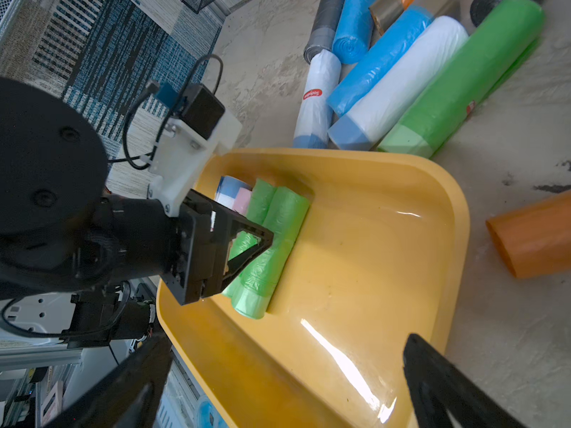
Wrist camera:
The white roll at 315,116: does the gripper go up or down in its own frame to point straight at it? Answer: The gripper should go up.
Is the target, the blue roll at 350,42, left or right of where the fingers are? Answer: Right for the blue roll at 350,42.
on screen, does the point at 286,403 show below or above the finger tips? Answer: In the photo, the point at 286,403 is below the finger tips.
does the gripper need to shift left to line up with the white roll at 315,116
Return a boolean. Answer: false
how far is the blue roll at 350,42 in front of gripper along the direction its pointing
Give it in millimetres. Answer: 315 mm ahead.
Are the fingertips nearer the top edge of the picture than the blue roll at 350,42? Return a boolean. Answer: False.
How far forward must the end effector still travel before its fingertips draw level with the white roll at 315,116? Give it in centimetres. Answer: Approx. 26.5 cm.
